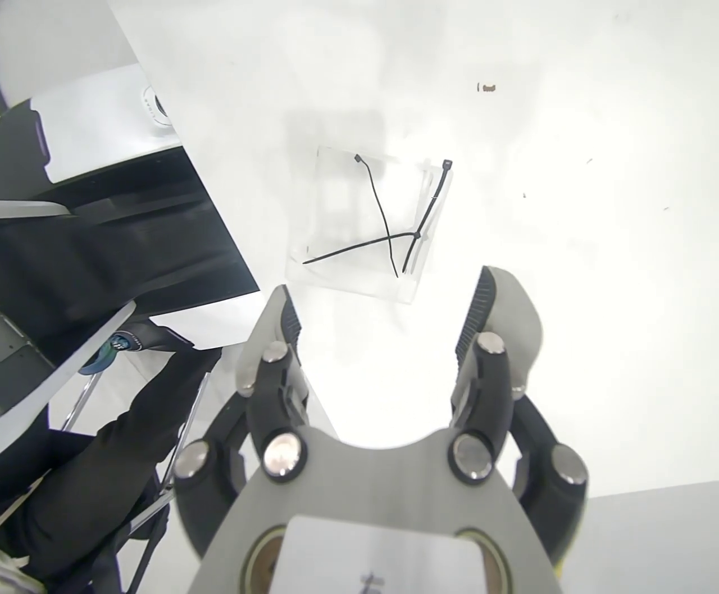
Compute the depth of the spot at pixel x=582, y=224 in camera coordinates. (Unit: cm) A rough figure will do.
20 centimeters.

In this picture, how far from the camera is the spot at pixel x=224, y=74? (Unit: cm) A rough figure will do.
16 centimeters.

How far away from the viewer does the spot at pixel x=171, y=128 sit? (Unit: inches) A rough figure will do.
17 inches.

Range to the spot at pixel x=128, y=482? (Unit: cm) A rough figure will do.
60 centimeters.

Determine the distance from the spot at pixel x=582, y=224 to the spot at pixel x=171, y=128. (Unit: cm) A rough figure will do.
61 centimeters.

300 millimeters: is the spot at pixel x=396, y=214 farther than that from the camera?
No.

